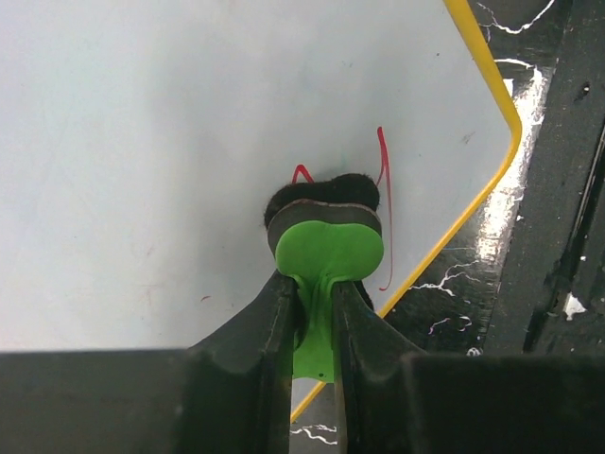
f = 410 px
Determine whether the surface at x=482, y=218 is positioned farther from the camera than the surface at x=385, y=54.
Yes
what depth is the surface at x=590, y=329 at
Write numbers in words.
Eight inches
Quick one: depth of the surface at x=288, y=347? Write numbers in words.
Four inches
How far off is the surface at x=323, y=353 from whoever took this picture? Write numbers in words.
Five inches
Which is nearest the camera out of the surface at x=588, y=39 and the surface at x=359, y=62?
The surface at x=359, y=62
